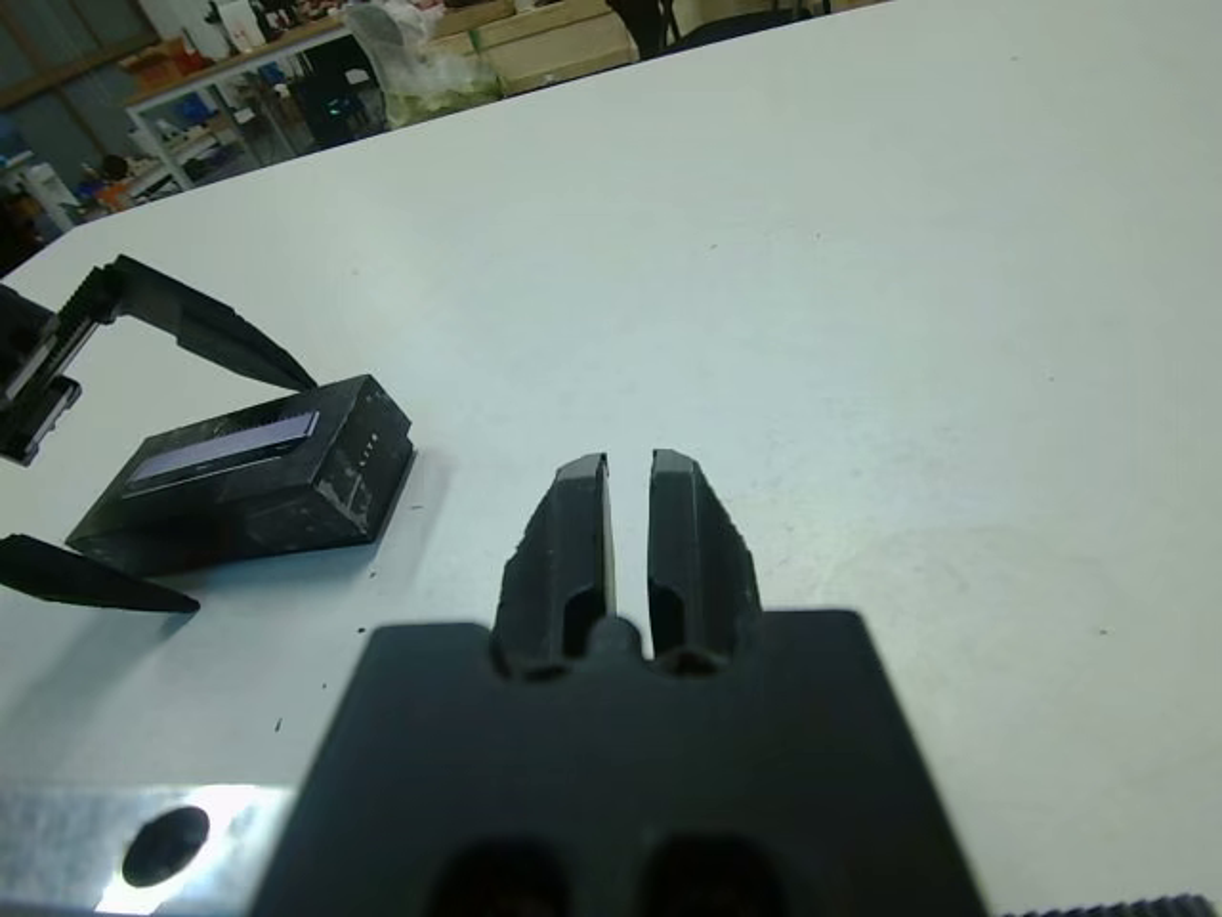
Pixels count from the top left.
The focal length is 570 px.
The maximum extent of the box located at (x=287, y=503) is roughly 11.7 cm.
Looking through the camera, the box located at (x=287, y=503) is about 18.4 cm away.
